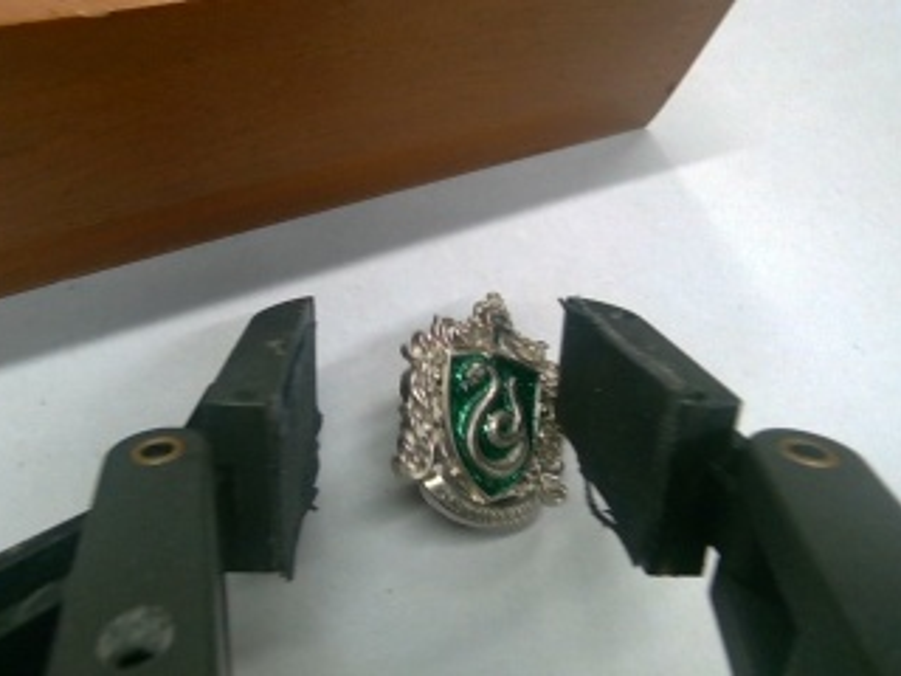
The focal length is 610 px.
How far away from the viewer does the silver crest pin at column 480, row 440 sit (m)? 0.10m
